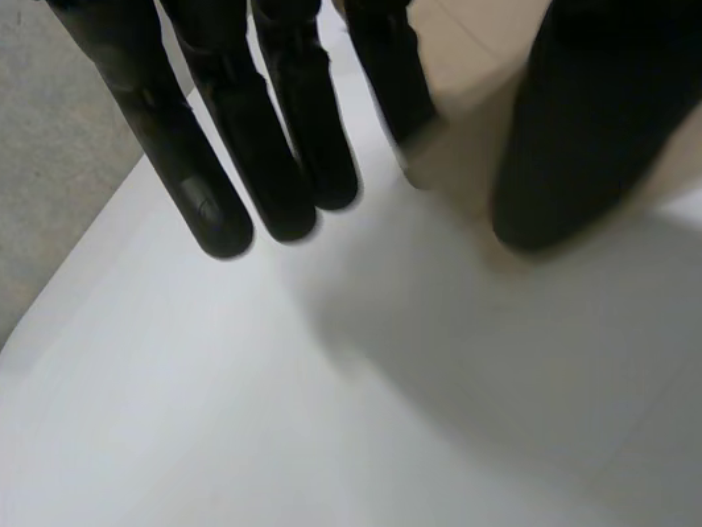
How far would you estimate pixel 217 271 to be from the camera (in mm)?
283

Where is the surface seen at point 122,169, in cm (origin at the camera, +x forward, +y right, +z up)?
(55.2, -24.2, 9.9)

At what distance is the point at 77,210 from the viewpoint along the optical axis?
54.7 cm

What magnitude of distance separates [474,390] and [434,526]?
0.035 metres

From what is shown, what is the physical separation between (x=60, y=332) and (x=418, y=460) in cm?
39.3

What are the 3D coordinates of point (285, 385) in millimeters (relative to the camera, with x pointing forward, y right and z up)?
(193, -24, -45)

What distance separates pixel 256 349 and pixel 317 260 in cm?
4.5

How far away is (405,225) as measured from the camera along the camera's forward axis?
195 mm

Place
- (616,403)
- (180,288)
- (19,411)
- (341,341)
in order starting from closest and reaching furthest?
1. (616,403)
2. (341,341)
3. (180,288)
4. (19,411)

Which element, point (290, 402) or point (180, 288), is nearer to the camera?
point (290, 402)

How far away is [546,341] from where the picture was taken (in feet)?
0.434

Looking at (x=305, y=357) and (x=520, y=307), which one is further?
(x=305, y=357)

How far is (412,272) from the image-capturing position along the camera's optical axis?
0.179 m

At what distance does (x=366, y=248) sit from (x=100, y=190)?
0.445m

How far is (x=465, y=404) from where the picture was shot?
0.453 feet

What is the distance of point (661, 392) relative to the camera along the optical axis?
0.357 feet

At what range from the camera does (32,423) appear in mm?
378

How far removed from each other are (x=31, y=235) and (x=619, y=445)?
581 mm

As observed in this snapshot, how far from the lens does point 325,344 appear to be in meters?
0.189

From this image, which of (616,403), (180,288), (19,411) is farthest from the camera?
(19,411)

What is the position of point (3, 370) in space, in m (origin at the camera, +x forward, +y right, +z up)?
(0.509, -0.336, -0.103)

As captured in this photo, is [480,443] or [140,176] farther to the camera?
[140,176]

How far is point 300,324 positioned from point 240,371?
1.42 inches
